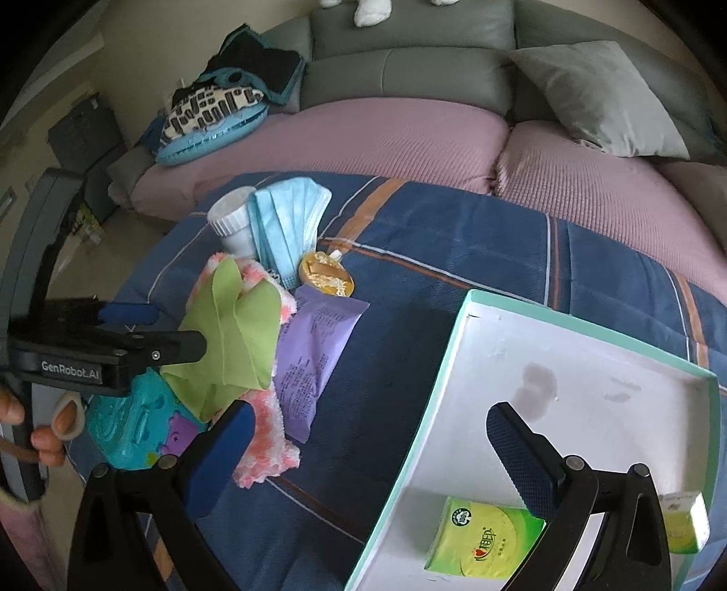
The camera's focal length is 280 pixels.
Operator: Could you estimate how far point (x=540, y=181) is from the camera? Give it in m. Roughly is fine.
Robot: 0.33 m
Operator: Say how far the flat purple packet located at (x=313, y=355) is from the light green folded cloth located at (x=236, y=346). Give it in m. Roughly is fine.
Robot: 0.05 m
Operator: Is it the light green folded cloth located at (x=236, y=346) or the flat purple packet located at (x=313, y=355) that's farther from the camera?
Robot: the flat purple packet
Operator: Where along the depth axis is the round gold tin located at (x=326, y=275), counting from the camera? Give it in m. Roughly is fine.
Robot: 0.23 m
